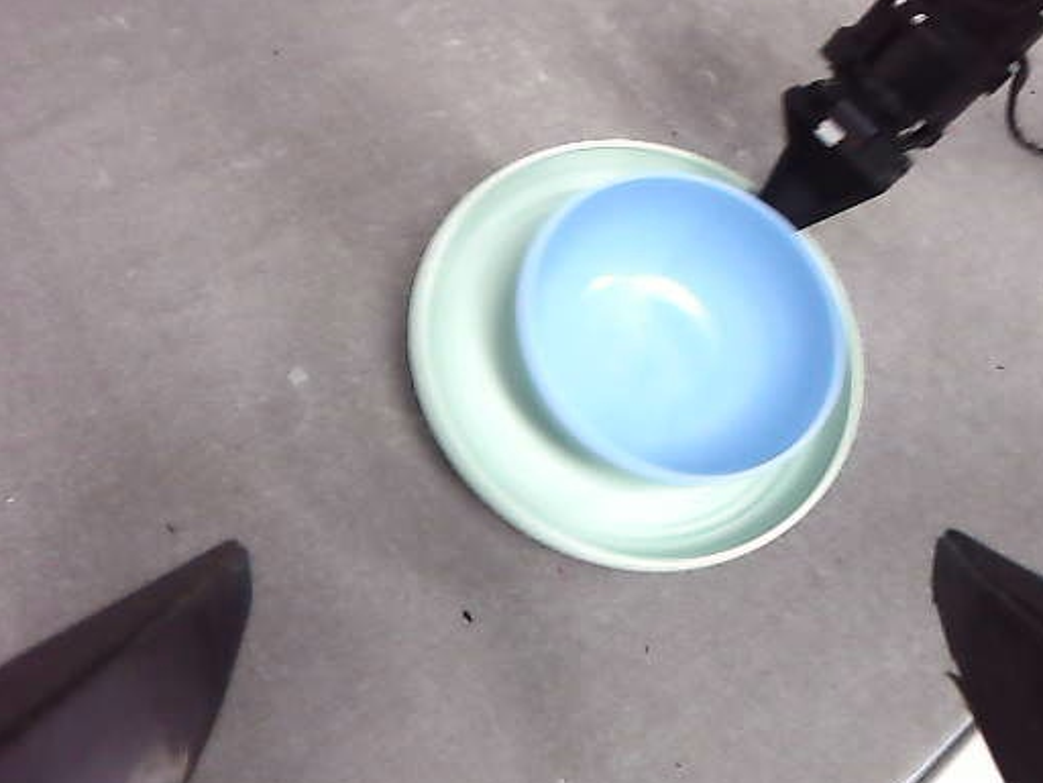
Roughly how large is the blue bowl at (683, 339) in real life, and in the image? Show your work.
Real size ≈ 14.3 cm
Edge pixels: (640, 177), (718, 475)
Size in pixels = sqrt((718 - 640)^2 + (475 - 177)^2) = 308 px
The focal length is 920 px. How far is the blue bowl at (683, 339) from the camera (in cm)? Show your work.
Distance = focal length * real size / size in pixels = 920 * 14.3 / 308 = 42.7 cm
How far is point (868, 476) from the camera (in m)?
0.447
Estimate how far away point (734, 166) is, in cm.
55.7
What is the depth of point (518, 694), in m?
0.359
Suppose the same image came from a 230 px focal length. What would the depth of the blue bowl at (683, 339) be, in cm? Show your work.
Distance = focal length * real size / size in pixels = 230 * 14.3 / 308 = 10.7 cm
